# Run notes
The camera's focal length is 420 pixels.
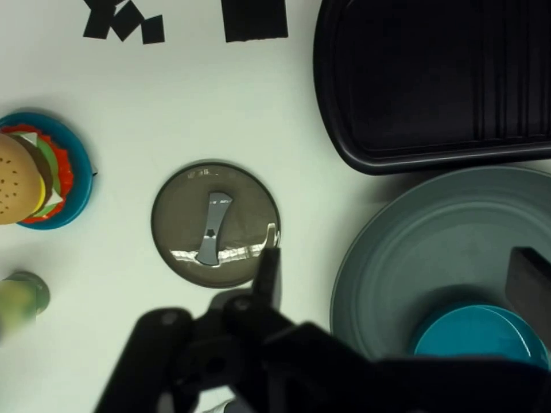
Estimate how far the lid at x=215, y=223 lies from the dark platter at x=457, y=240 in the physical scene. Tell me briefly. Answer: 21 centimetres
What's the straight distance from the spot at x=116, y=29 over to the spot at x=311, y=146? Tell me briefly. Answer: Looks like 18 centimetres.
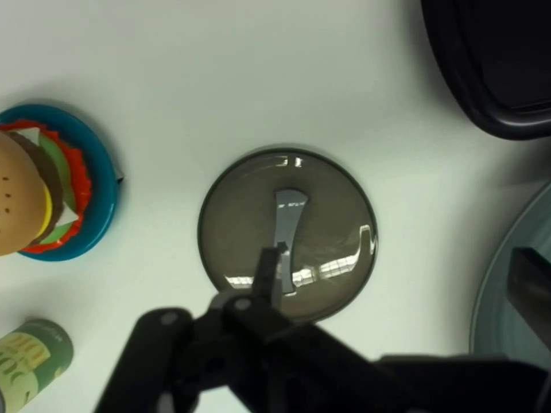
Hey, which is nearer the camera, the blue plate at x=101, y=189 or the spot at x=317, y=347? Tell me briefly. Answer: Pretty sure it's the spot at x=317, y=347.
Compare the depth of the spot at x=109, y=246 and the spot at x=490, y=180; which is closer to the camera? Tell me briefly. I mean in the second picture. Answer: The spot at x=490, y=180 is in front.
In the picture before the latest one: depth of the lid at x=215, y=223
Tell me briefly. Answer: That's 37 centimetres.
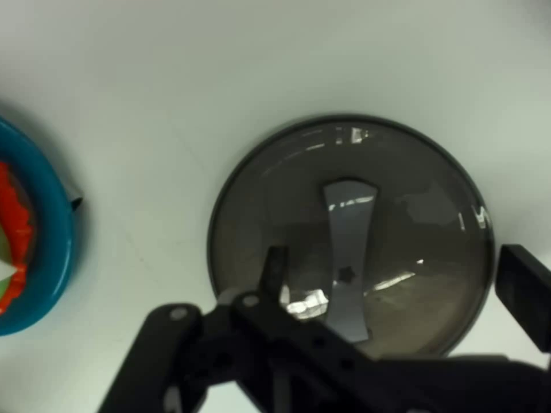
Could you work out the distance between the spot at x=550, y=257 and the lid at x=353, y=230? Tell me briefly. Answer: They're about 8 centimetres apart.
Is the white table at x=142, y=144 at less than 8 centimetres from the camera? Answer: no
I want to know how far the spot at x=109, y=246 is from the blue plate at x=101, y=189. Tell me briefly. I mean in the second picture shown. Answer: That's roughly 4 centimetres.
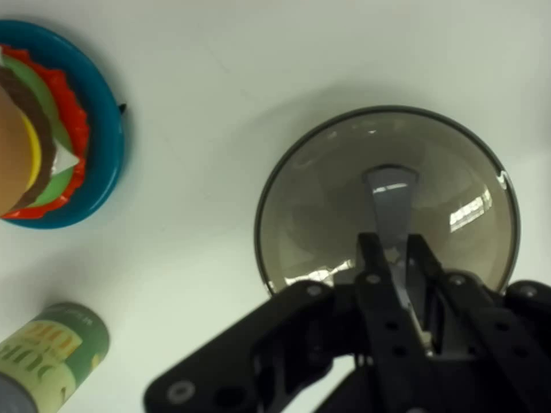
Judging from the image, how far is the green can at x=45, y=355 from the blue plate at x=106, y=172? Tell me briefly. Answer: Looks like 9 centimetres.
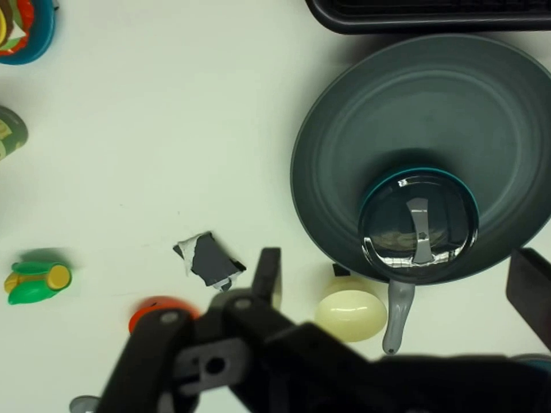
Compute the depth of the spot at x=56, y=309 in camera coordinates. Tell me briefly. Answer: It's roughly 56 centimetres from the lens.
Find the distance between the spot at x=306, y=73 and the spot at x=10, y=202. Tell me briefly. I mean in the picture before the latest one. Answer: roughly 13 centimetres
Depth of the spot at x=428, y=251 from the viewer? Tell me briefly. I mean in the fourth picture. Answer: 14 centimetres from the camera.
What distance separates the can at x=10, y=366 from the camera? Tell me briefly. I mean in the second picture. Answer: Roughly 26 centimetres from the viewpoint.
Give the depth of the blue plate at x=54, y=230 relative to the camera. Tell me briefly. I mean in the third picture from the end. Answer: The camera is 17 centimetres from the blue plate at x=54, y=230.
